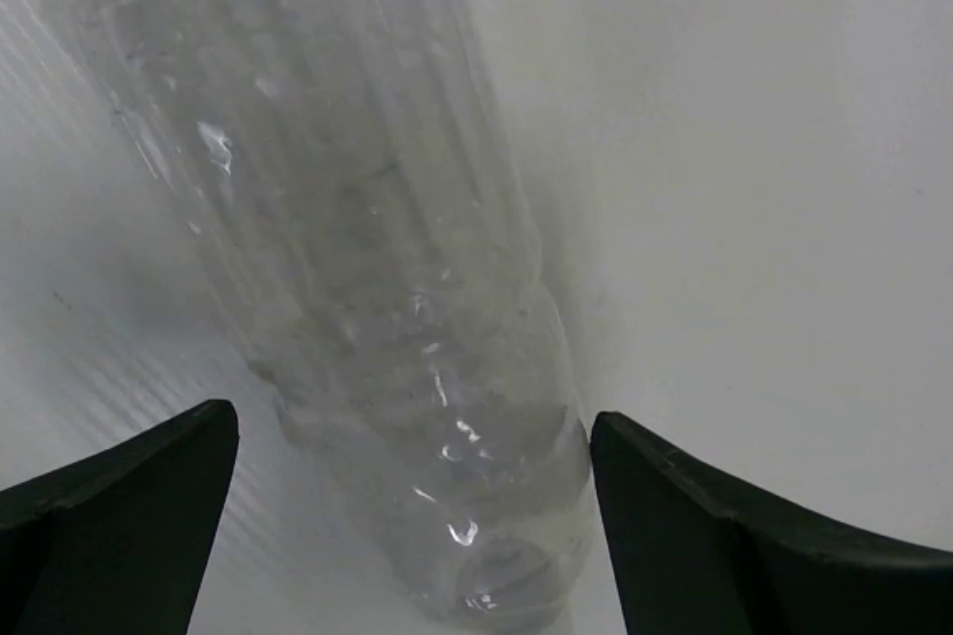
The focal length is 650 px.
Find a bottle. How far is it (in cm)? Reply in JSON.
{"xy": [300, 90], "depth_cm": 14.1}
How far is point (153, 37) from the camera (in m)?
0.131
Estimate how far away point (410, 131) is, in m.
0.151
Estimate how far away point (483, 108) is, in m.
0.156
